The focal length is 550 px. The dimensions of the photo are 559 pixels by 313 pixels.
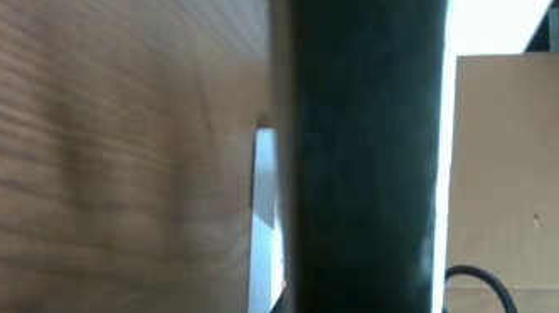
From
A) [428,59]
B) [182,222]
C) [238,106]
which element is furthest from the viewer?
[238,106]

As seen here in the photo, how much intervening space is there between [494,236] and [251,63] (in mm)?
538

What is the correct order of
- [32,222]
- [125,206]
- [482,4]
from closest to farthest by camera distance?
[32,222] → [125,206] → [482,4]

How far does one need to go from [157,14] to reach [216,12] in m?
0.110

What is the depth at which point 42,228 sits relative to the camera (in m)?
0.275

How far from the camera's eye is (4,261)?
25.2 cm

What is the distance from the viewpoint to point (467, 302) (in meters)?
0.870

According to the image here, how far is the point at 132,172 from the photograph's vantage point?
0.348 metres

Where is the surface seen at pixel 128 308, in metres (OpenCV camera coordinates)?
(-0.085, 0.088, 0.350)

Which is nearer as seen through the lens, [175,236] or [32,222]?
[32,222]

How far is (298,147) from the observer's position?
0.162 ft

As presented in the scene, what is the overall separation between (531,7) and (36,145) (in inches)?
25.75

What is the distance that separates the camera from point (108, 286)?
12.97 inches

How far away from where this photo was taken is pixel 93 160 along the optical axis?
12.19 inches

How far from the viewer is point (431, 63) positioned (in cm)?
4.5

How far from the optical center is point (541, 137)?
867mm

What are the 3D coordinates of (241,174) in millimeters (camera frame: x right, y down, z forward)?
(-33, 16, 547)

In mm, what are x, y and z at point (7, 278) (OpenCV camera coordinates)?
(-110, 49, 255)

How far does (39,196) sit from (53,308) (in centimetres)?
5.5

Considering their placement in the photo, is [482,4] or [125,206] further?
[482,4]

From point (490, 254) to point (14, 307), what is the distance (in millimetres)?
769

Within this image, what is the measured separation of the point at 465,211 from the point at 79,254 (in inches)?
28.21

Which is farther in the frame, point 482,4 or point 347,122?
point 482,4
